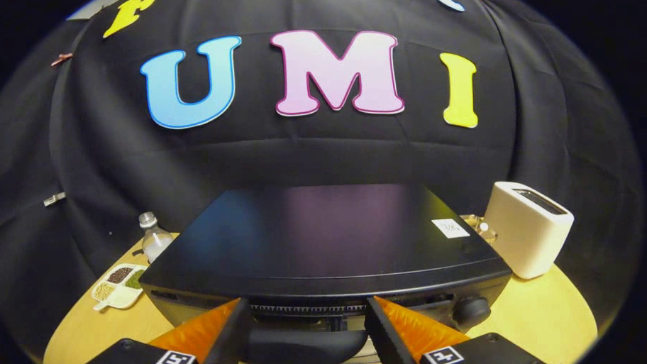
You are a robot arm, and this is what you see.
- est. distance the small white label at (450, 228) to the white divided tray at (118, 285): 0.58 metres
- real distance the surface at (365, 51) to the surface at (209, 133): 0.51 metres
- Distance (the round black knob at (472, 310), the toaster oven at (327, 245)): 0.14 metres
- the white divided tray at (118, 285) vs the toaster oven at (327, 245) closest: The toaster oven
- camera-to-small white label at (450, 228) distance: 0.20 metres
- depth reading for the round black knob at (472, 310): 0.13 metres
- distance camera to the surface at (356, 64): 0.57 metres
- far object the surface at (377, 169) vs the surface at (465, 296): The surface at (377, 169)
